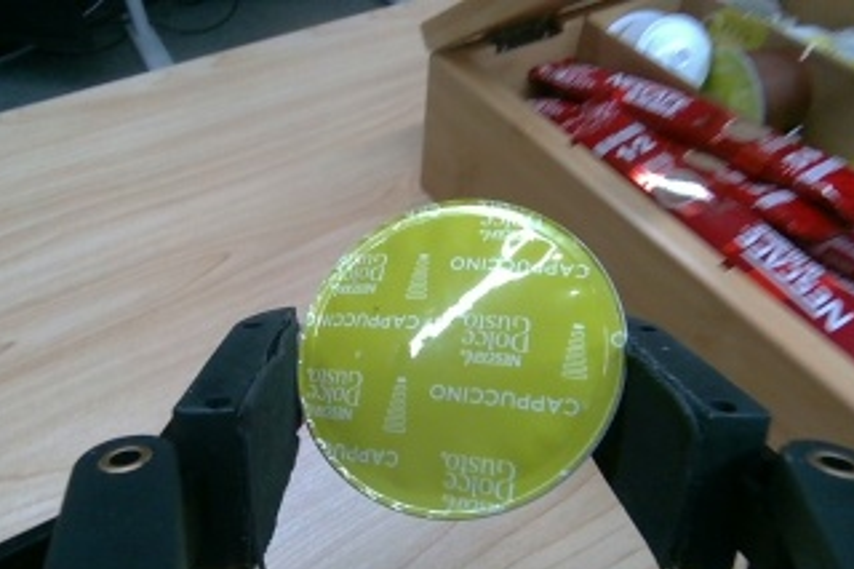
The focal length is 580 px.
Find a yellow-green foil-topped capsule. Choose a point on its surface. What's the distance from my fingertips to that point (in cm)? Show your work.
Where the fingertips would meet: pixel (433, 359), depth ≈ 11.4 cm
Yellow-green foil-topped capsule: pixel (460, 367), depth ≈ 8.2 cm
Ahead = object depth − fingertip depth = 8.2 − 11.4 = -3.2 cm
Right of the fingertips ≈ 0.1 cm
Down from the fingertips ≈ -0.1 cm
Straight-line distance = √(ahead² + right² + down²) = √((-3.2)² + 0.1² + (-0.1)²) = 3.2 cm
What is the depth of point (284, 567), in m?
0.20
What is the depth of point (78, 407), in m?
0.23
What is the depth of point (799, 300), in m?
0.17
